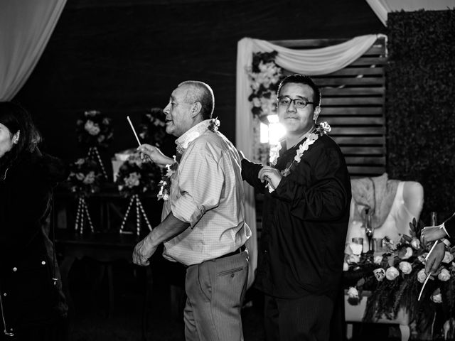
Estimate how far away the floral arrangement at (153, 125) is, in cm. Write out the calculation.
Opposite edges: (158, 107), (158, 147)
True size ≈ 36.1 cm
Apparent size = 147 - 107 = 40 px
Focal length ≈ 610 px
Depth = focal length × true size / apparent size = 610 × 36.1 / 40 = 550.5 cm
